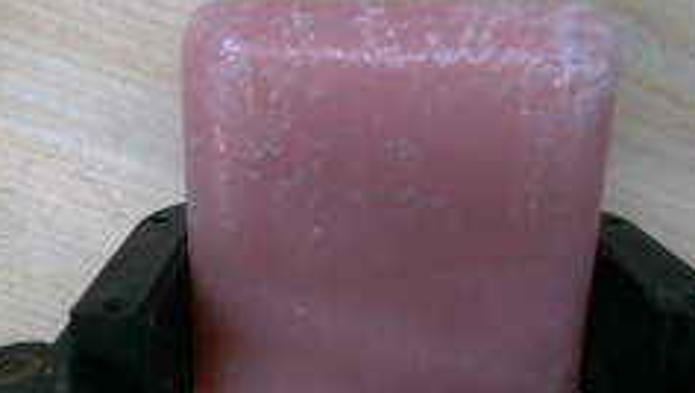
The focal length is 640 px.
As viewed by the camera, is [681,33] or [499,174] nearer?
[499,174]

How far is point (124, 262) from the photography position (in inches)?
3.14

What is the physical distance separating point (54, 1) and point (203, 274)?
64 millimetres

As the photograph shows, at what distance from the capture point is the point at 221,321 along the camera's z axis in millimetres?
81

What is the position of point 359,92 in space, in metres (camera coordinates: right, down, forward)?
(0.001, -0.012, 0.072)

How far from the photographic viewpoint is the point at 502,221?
0.07 meters

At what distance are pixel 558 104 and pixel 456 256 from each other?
0.02 m

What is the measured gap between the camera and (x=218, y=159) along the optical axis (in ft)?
0.25

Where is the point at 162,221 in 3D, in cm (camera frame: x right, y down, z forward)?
(-3.4, 0.5, 11.5)

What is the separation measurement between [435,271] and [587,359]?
0.095 ft

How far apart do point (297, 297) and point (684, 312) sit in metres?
0.04

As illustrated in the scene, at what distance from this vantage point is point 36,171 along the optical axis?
0.12 metres

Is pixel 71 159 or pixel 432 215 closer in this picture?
pixel 432 215

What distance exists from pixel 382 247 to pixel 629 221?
0.192 feet

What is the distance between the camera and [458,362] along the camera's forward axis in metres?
0.08

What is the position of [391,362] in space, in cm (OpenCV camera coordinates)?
(0.5, 2.1, 8.0)

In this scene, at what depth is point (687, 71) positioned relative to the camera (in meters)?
0.11

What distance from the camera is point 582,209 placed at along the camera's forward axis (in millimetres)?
76

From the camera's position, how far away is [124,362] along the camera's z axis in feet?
0.23

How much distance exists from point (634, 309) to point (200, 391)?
0.06 meters
